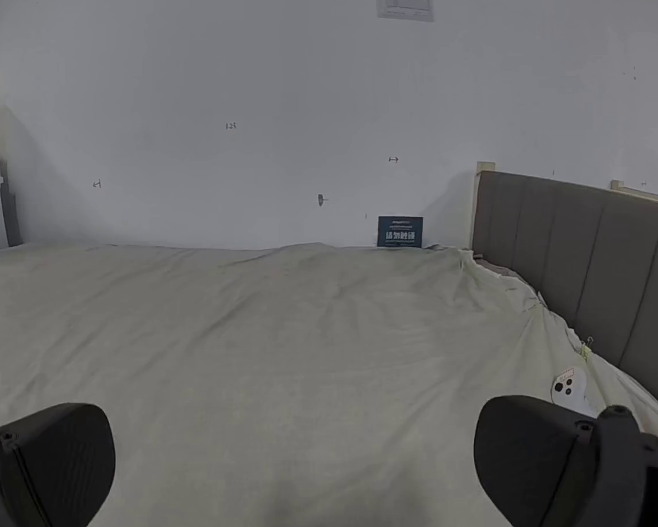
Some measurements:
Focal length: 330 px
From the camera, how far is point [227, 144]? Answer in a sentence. It's 113.0 centimetres away.
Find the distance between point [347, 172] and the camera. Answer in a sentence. That's 117.6 centimetres.
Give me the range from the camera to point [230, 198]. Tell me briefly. 119.4 centimetres, roughly.
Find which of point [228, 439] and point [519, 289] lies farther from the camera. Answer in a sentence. Point [519, 289] lies farther out.
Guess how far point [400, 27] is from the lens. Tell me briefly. 99.9 centimetres or so.
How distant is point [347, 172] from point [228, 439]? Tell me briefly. Somewhere around 100.3 centimetres.
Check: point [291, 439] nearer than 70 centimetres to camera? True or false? true
